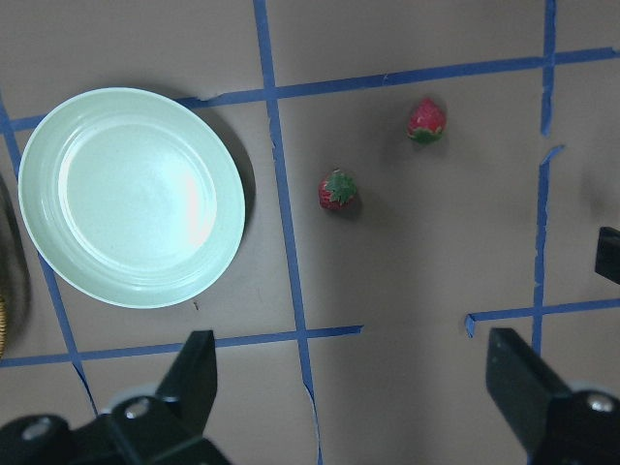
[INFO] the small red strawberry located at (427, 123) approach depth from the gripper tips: 9 inches
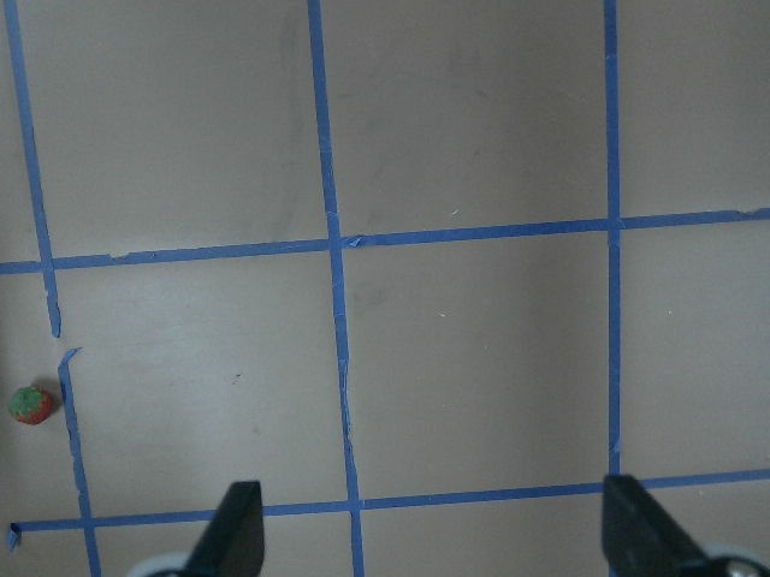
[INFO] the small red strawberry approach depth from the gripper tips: 11 inches
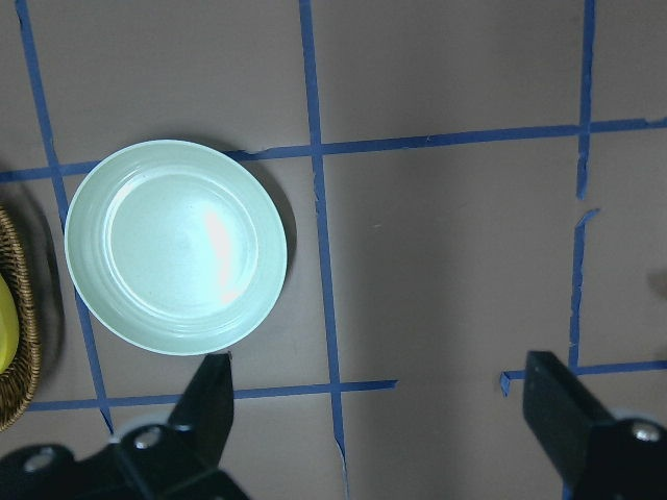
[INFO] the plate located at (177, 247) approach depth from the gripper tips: 11 inches
